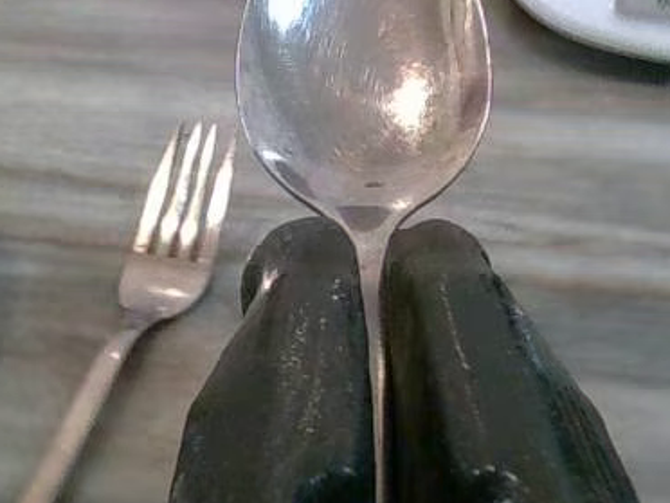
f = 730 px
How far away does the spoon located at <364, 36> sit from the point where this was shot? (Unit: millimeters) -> roughly 119 mm
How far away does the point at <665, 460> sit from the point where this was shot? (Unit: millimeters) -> roughly 164 mm
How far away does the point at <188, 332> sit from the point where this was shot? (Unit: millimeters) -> roughly 180 mm
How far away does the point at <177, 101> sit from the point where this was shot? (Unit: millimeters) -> roughly 295 mm
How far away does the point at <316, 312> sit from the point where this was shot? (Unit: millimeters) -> roughly 74 mm
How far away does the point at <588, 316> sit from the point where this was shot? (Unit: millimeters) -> roughly 204 mm
